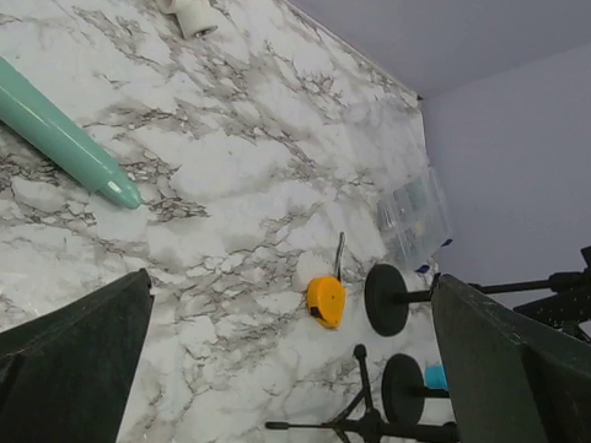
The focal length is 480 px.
1. is there a stand here
Yes or no?
yes
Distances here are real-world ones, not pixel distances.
2. Checking: how far is the spot at [349, 238] from the spot at [327, 280]? Roughly is fine.
about 11 centimeters
